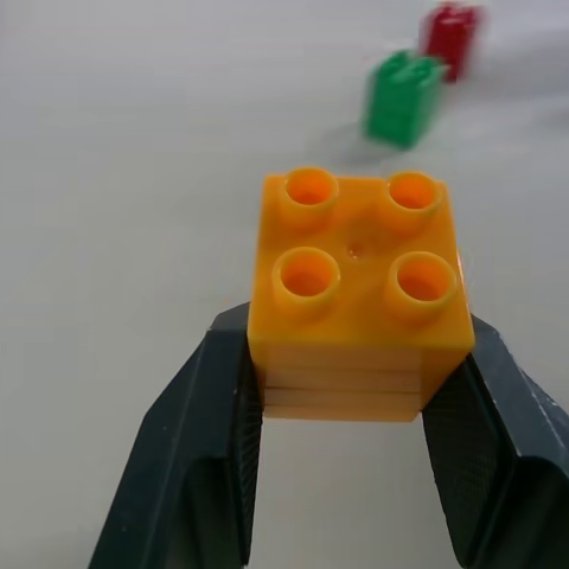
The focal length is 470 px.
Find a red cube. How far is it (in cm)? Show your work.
Location: (451, 26)
Edge pixels: (422, 31), (470, 46)
Apparent span = sqrt((470 - 422)**2 + (46 - 31)**2) = 50 px
True span ~ 3.2 cm
Depth = focal length * true span / apparent span = 470 * 3.2 / 50 = 30.1 cm
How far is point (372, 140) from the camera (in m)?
0.273
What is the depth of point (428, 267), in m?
0.072
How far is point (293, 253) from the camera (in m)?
0.071
